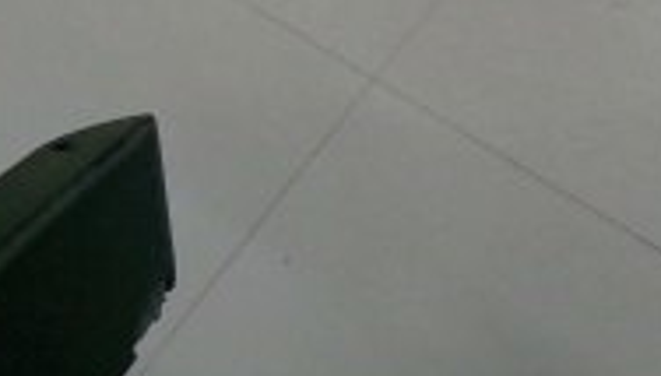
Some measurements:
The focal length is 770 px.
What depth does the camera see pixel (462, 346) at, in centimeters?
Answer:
Roughly 16.9 cm.
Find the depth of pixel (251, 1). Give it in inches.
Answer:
Roughly 8.2 in.
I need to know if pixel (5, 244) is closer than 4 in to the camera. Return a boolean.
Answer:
True
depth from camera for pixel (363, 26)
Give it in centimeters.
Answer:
Roughly 20.1 cm.
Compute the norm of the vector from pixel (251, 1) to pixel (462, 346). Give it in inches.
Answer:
Roughly 4.2 in.
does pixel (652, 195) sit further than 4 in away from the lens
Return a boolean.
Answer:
True
